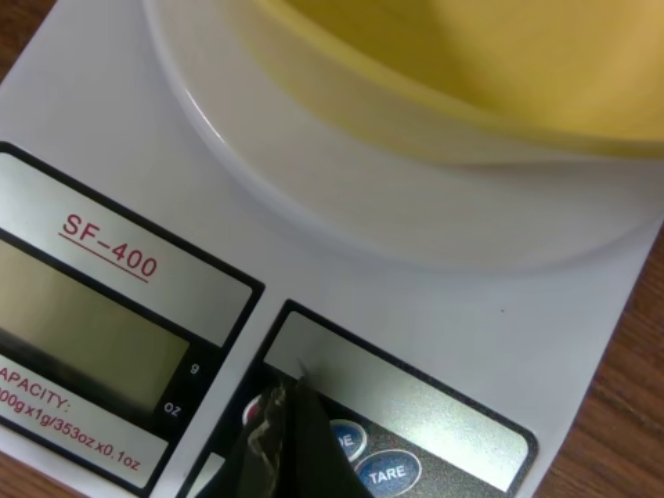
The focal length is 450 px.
Depth reading at the buttons near (388, 475) in mm?
Its depth is about 104 mm.
Along the viewing direction, how far away is the blank display near (76, 311) in mm?
Somewhere near 95 mm.
At what distance from the camera does the point at (118, 188) appear in mm?
It's roughly 95 mm from the lens.
How much distance lies between the buttons near (388, 475) and the blank display near (76, 311), point to point in mm?
About 80 mm.
Can you tell how far the point at (47, 191) is from the camera in mm?
It's about 94 mm away.
What's the depth of the point at (186, 311) in this frame in mm?
The camera is 98 mm from the point at (186, 311).
what's the real distance the point at (118, 188) to the point at (523, 274)
Answer in mm.
Roughly 94 mm in a straight line.
